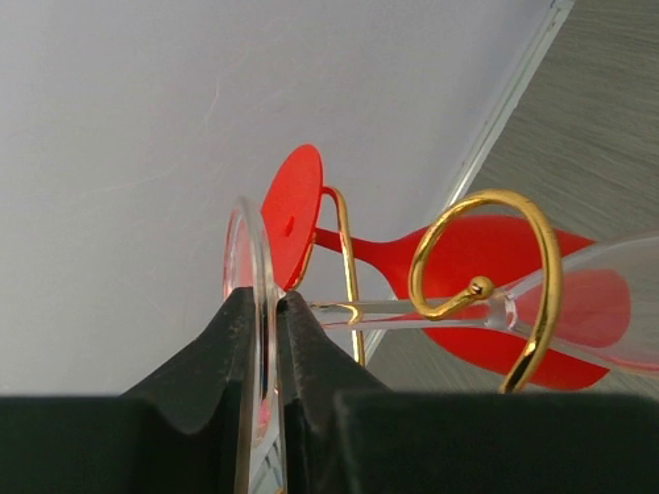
<question>So how far away from us is pixel column 144, row 160 in this picture, in centimetres?</question>
<answer>62.4</answer>
<question>Give the depth of pixel column 157, row 15 relative to the camera. I need it in centimetres.</question>
<answer>55.7</answer>
<question>What's the distance from my viewpoint to pixel column 20, row 77, in centimetres?</question>
<answer>53.9</answer>
<question>Give an estimate of the distance between pixel column 75, row 164 and pixel column 20, row 77. I need it in centimetres.</question>
<answer>10.5</answer>
<question>Depth check: which is nearer the camera, pixel column 247, row 302 or pixel column 91, row 360?</question>
<answer>pixel column 247, row 302</answer>
<question>Please report the distance between the lens and pixel column 88, row 49. I need it in centimetres.</question>
<answer>55.0</answer>
<question>Range to pixel column 75, row 164, in centimetres?</question>
<answer>59.9</answer>
